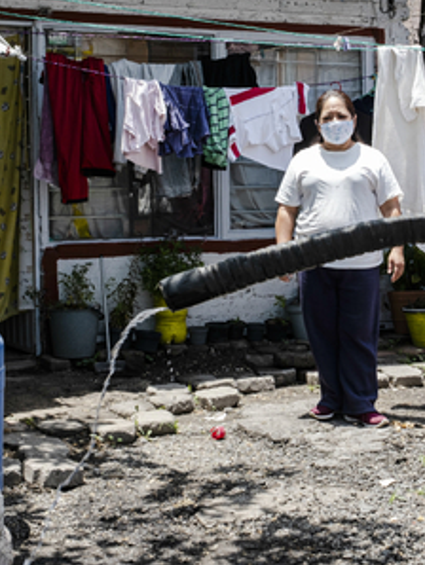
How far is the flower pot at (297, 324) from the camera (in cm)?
900.0
